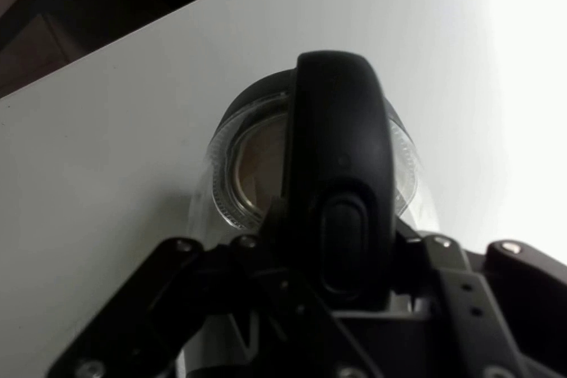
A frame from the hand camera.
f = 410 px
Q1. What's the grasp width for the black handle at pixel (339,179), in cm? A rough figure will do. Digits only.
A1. 4

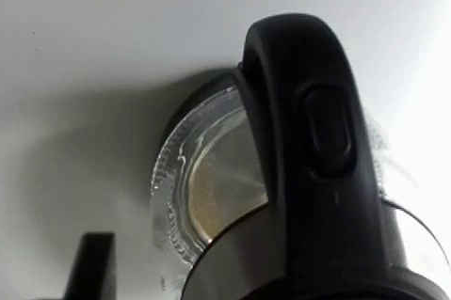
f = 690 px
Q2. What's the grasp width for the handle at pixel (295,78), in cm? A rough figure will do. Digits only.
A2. 4

